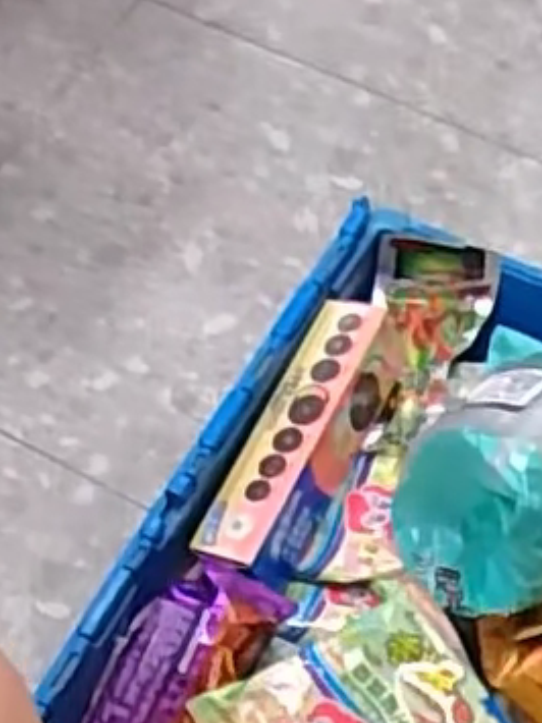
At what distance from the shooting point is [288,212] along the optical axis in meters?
1.780

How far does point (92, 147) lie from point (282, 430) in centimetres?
111.4

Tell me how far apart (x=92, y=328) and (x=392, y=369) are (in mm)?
880

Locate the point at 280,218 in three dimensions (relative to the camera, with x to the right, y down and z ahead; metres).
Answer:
(0.010, -0.195, 1.774)

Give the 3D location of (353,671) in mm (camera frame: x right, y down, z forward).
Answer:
(49, 181, 719)

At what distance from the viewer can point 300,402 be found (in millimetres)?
812

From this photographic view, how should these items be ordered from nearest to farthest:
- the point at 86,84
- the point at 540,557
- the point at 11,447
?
the point at 540,557 < the point at 11,447 < the point at 86,84

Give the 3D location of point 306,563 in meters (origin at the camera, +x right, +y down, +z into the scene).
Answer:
(0.024, 0.132, 0.811)

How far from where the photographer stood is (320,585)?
31.10 inches

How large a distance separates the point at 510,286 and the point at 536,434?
0.624 ft

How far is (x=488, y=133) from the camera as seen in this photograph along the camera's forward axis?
1.871m

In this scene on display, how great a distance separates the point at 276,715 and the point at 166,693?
0.068 meters

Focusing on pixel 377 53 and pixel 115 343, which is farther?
pixel 377 53

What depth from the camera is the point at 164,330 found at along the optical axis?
1.663m

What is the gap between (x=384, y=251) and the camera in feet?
2.978

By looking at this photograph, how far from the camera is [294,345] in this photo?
0.839 m

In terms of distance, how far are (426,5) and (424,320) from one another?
4.021 feet

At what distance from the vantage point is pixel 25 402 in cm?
159.7

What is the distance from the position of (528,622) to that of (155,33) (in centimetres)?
141.1

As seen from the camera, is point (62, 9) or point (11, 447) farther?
point (62, 9)

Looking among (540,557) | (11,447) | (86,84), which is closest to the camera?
(540,557)

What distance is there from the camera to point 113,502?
1.528m

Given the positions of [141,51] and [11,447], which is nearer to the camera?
[11,447]
